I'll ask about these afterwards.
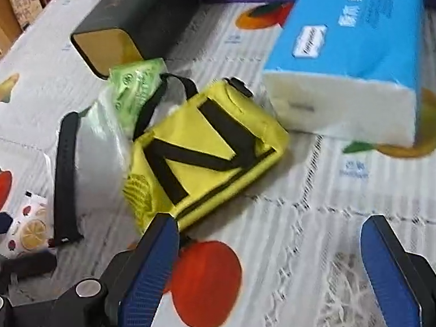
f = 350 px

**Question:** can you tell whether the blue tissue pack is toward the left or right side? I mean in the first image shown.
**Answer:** right

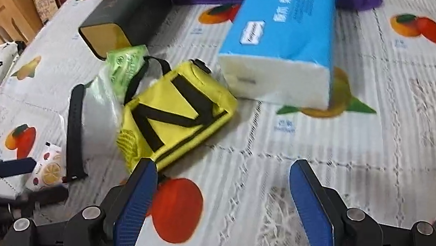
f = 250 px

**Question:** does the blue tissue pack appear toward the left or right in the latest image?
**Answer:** right

